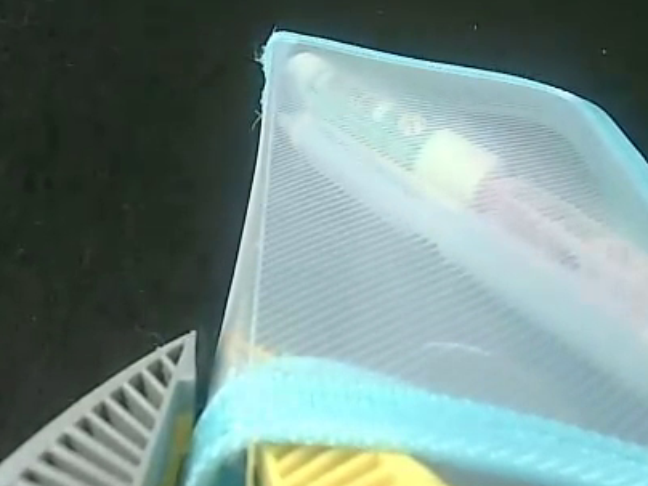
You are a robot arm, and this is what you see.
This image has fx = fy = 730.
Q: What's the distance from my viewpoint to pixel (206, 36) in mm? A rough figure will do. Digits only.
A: 312
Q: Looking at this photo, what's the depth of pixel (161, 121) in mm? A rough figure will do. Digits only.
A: 298
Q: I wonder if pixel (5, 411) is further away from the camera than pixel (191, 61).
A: No.
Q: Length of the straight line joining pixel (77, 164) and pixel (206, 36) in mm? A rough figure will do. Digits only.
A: 78
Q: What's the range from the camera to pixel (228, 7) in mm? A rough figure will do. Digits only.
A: 317
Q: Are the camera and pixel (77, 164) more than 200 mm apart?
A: Yes.
